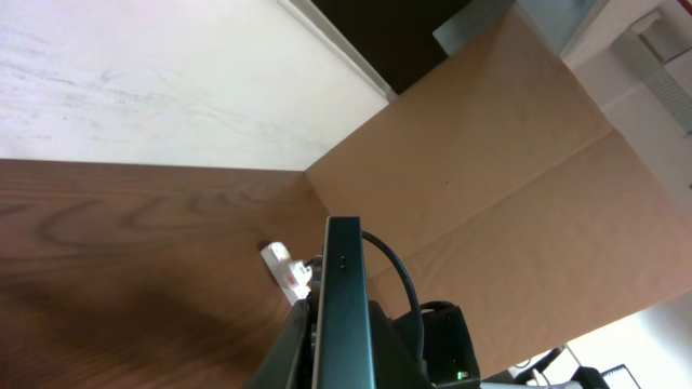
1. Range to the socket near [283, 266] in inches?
28.1 in
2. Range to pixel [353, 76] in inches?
30.5 in
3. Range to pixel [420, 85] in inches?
40.5 in
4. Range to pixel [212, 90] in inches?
21.0 in
